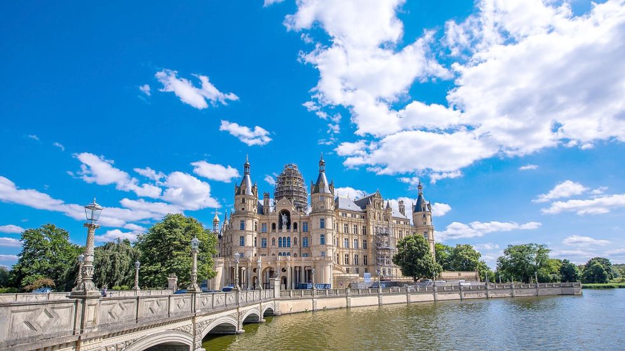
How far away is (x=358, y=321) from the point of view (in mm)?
37281

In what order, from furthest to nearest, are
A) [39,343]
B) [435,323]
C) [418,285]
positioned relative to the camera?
[418,285] > [435,323] > [39,343]

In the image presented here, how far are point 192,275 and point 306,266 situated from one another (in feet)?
193

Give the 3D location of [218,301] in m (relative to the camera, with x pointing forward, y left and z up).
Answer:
(23.62, 5.71, -7.61)

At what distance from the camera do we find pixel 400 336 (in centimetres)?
2917

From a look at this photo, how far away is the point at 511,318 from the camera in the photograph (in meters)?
39.2

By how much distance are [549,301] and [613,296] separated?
791 inches

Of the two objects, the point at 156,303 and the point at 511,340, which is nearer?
the point at 156,303

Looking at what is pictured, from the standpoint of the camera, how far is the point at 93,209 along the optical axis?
40.0ft

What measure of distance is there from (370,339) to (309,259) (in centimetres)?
4650

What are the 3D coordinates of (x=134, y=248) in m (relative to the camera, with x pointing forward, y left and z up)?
(53.25, 24.33, -9.95)

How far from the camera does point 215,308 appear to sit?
22203 mm

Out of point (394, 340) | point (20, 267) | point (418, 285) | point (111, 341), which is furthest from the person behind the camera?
point (418, 285)

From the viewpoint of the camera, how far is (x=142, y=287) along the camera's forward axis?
47094mm

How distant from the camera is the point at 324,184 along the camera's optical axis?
79.9m

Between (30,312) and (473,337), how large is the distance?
94.1ft

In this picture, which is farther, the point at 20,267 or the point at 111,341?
the point at 20,267

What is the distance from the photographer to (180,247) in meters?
46.2

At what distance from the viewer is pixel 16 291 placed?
44844 millimetres

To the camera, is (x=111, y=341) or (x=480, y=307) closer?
(x=111, y=341)

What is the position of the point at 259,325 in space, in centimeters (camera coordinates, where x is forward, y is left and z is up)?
(3297, 452, -1272)

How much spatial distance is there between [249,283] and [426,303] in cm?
3209

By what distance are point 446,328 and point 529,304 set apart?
92.7ft
